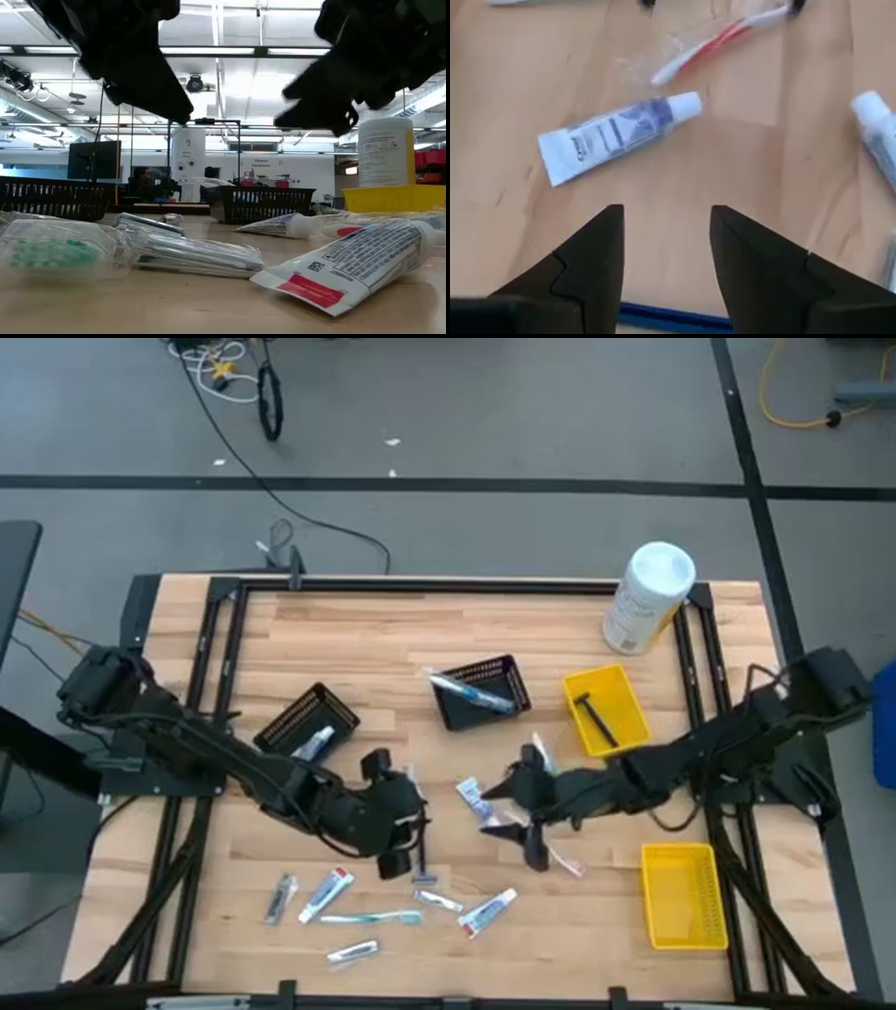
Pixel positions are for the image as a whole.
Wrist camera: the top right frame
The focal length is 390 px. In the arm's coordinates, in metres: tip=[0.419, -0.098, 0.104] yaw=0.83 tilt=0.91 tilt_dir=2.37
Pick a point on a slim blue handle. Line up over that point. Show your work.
Slim blue handle: pixel (670, 322)
Where the gripper would land: (648, 302)
Error right in the image ≈ 0.010 m
Error up in the image ≈ -0.010 m
Image right, in the arm's axes = (cos(yaw), sin(yaw)) = (cos(0.83), sin(0.83)) = (0.675, 0.738)
Image up, in the arm's axes = (-sin(yaw), cos(yaw)) = (-0.738, 0.675)
Move = error right × image right + error up × image up = 0.010 × (0.675, 0.738) + (-0.010) × (-0.738, 0.675) = (0.014, 0.001) m
Goal = tip + move = (0.419, -0.098) + (0.014, 0.001) = (0.433, -0.097) m
Distance to move = √(0.014² + 0.001²) = 0.014 m
Lined up to begin with (within 0.02 m)? 0.014 < 0.02, so yes
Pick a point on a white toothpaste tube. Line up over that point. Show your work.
White toothpaste tube: pixel (620, 135)
Where the gripper would land: (648, 302)
Error right in the image ≈ -0.015 m
Error up in the image ≈ 0.091 m
Image right, in the arm's axes = (cos(yaw), sin(yaw)) = (cos(0.83), sin(0.83)) = (0.675, 0.738)
Image up, in the arm's axes = (-sin(yaw), cos(yaw)) = (-0.738, 0.675)
Move = error right × image right + error up × image up = -0.015 × (0.675, 0.738) + 0.091 × (-0.738, 0.675) = (-0.077, 0.050) m
Goal = tip + move = (0.419, -0.098) + (-0.077, 0.050) = (0.342, -0.048) m
Distance to move = √((-0.077)² + 0.050²) = 0.092 m
Lined up to begin with (within 0.02 m)? 0.092 ≥ 0.02, so no
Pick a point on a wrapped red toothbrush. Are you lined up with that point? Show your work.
Wrapped red toothbrush: pixel (720, 41)
Where the gripper would land: (648, 302)
Error right in the image ≈ 0.053 m
Error up in the image ≈ 0.172 m
Image right, in the arm's axes = (cos(yaw), sin(yaw)) = (cos(0.83), sin(0.83)) = (0.675, 0.738)
Image up, in the arm's axes = (-sin(yaw), cos(yaw)) = (-0.738, 0.675)
Move = error right × image right + error up × image up = 0.053 × (0.675, 0.738) + 0.172 × (-0.738, 0.675) = (-0.091, 0.155) m
Goal = tip + move = (0.419, -0.098) + (-0.091, 0.155) = (0.328, 0.057) m
Distance to move = √((-0.091)² + 0.155²) = 0.180 m
Lined up (within 0.02 m)? 0.180 ≥ 0.02, so no
